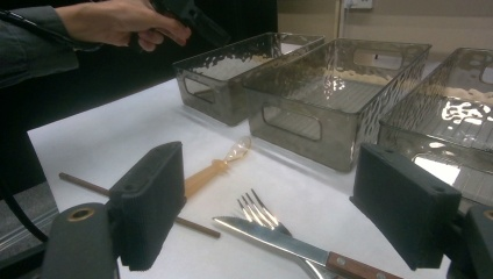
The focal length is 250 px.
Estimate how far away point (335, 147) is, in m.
0.268
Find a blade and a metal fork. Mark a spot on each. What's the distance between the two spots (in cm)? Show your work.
Blade: pixel (276, 240), depth ~ 21.5 cm
Metal fork: pixel (259, 215), depth ~ 24.8 cm
Difference across the image ~ 1.6 cm
Depth difference = 24.8 - 21.5 = 3.3 cm
Straight-line distance = sqrt(difference across the image**2 + depth difference**2) = sqrt(1.6**2 + 3.3**2) = 3.7 cm
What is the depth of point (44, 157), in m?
0.385
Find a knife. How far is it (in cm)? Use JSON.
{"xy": [341, 264], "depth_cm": 18.6}
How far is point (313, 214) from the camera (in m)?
0.242
